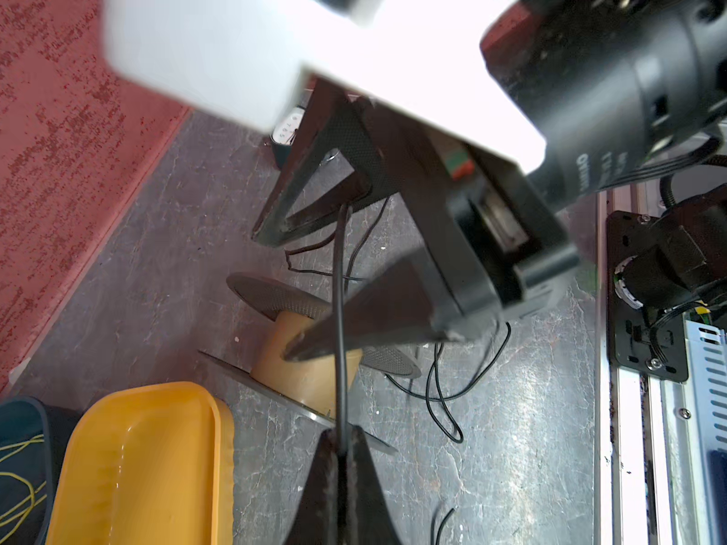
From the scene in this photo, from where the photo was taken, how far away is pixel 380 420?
35.9cm

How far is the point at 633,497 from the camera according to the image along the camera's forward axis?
32.7cm

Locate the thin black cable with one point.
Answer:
[338, 377]

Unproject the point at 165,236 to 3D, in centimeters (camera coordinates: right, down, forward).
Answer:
(-31.9, -5.3, 46.9)

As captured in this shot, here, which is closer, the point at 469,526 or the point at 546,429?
the point at 469,526

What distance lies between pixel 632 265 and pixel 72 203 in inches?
29.69

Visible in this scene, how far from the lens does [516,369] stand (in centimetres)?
37.8

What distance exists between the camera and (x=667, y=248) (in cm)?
31.8

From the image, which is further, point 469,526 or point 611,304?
point 611,304

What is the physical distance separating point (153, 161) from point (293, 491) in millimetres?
556

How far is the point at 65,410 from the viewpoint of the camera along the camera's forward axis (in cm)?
35.0

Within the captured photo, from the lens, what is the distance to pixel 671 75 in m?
0.085

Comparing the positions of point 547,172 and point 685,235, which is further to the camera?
point 685,235

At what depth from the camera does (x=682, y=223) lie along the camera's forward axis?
30.4 centimetres

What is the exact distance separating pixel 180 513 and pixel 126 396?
134 millimetres

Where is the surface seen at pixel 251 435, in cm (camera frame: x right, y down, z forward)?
(-13.3, 18.0, 35.5)

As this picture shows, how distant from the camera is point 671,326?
1.248 ft

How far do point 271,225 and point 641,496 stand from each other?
0.433 meters
